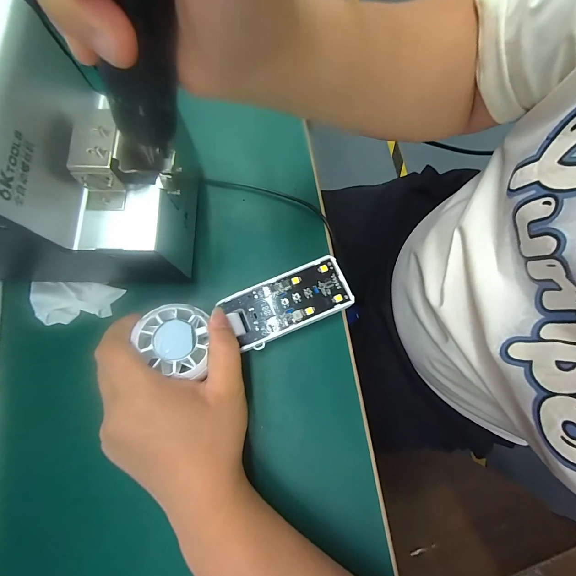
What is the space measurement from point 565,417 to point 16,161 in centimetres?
34.7

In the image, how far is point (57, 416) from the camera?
0.706 meters

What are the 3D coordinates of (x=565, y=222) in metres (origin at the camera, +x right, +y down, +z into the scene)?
(0.173, -0.041, 0.189)

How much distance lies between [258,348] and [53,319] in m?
0.183

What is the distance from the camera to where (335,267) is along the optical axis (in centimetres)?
25.1

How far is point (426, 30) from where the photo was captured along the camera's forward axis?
20.1 cm

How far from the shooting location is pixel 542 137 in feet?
0.692

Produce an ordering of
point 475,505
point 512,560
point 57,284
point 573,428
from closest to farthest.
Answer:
point 573,428 < point 57,284 < point 512,560 < point 475,505

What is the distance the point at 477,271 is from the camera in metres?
0.276

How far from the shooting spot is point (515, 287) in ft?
0.813

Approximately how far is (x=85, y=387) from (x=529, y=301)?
954 mm

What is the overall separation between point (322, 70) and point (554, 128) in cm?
16.2

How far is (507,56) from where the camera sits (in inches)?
8.56

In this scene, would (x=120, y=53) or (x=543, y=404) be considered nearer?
(x=120, y=53)

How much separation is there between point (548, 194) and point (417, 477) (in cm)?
60.1

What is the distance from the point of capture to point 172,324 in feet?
0.683

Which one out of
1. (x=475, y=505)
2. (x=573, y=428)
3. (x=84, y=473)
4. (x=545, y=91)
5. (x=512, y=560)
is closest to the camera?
(x=573, y=428)

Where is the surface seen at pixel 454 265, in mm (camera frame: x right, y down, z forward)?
(162, -22, 295)

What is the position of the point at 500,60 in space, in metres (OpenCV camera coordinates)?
(0.155, -0.166, 0.221)

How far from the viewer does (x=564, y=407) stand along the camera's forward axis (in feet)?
0.616

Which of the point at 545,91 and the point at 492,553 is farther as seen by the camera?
the point at 492,553

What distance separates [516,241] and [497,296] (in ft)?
0.155

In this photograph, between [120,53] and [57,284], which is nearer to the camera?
[120,53]
